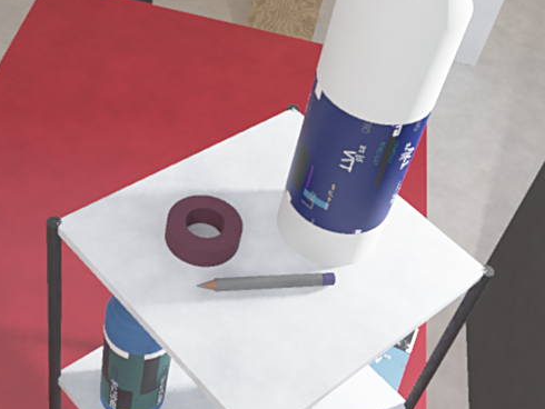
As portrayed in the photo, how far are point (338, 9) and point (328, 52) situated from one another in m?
0.033

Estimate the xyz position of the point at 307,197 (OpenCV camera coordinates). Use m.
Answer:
(0.027, -0.006, 0.671)

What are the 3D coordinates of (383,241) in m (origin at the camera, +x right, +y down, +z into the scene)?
(0.094, 0.032, 0.740)

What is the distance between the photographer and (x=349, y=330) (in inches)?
26.28

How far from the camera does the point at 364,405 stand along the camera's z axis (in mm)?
887

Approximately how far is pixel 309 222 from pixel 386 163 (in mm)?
87

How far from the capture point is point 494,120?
278.1cm

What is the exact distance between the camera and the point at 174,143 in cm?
144.7

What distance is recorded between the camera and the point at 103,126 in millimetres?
1445

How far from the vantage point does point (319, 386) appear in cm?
62.8

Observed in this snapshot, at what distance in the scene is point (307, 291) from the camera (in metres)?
0.687

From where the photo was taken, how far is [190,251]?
0.673 metres

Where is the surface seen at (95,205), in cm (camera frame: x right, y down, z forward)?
(-14.4, 0.0, 70.9)

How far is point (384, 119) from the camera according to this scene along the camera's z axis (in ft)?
1.959
